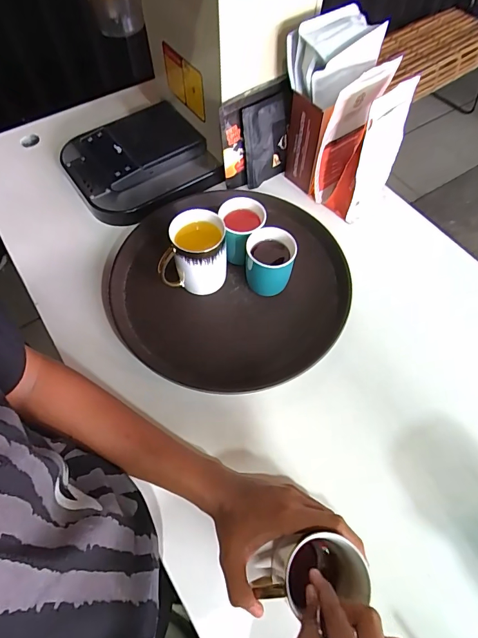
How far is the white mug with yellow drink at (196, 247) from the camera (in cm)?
53.0
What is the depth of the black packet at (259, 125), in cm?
61.5
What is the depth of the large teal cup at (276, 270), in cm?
53.2
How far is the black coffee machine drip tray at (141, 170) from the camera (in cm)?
65.4
